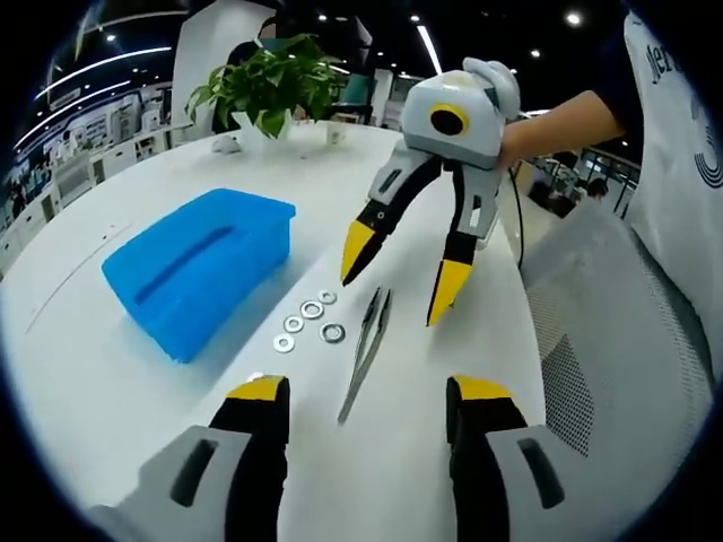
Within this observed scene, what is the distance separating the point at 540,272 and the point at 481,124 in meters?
0.250

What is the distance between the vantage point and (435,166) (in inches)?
6.94

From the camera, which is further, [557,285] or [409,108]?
[557,285]

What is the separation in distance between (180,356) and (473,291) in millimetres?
274

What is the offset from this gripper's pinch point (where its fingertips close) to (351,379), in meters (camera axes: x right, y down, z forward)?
(-0.013, 0.013, 0.032)

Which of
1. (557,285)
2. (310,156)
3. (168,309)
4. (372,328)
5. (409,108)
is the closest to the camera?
(168,309)

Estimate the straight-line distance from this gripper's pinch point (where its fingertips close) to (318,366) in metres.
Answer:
0.051

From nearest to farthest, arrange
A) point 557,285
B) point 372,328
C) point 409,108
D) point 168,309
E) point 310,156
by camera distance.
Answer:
point 168,309, point 409,108, point 372,328, point 557,285, point 310,156

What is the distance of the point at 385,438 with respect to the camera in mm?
118

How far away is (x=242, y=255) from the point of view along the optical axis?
0.160m

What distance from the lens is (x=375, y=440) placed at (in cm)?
11.6

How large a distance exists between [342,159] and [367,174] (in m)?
0.124

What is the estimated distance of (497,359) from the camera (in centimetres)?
17.3

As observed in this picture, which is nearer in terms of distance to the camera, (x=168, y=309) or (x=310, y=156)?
(x=168, y=309)

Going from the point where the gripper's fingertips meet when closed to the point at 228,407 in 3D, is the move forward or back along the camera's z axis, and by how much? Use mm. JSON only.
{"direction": "back", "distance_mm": 44}

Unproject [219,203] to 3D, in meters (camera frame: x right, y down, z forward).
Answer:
(-0.168, -0.079, 0.230)

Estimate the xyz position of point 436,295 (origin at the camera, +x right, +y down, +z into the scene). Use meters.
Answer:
(0.048, 0.015, 0.154)

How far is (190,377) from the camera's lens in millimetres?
119

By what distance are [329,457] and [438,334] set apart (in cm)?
12.9

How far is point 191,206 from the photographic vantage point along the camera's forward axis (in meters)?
0.196

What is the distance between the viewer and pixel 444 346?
18.0 cm

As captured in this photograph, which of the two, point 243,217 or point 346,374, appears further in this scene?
point 243,217

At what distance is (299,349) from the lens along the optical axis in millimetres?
159

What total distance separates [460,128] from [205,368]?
0.236 meters

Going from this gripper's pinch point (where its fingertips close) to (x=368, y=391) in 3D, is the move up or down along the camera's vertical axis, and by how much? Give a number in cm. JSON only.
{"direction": "down", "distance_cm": 2.0}

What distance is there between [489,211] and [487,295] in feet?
0.387

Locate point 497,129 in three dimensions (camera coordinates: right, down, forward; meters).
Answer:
(0.087, -0.094, 0.118)
